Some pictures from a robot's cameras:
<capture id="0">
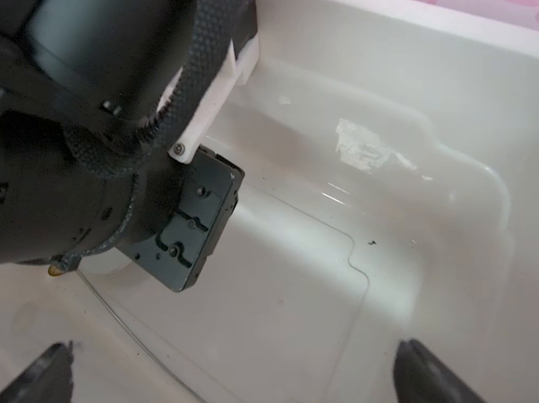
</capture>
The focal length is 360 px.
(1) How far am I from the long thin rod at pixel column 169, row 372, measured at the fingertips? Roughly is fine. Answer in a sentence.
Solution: The long thin rod at pixel column 169, row 372 is located 203 millimeters from the end effector's fingertips.
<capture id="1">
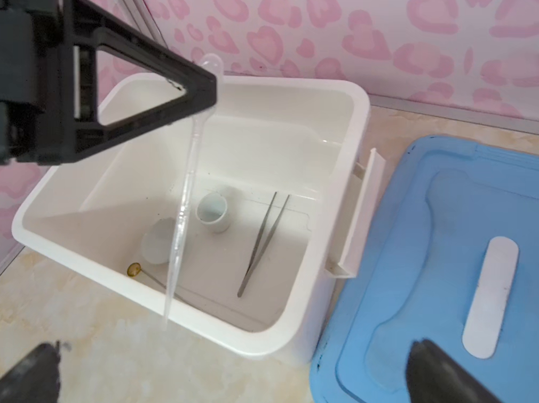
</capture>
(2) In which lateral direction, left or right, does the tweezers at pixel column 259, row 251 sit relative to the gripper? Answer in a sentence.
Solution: From the hand's current position, the tweezers at pixel column 259, row 251 are to the right.
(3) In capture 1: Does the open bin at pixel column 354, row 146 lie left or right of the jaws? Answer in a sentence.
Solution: To center on the open bin at pixel column 354, row 146, the arm must translate right.
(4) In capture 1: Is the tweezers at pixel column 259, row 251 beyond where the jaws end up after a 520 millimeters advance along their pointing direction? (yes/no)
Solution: No
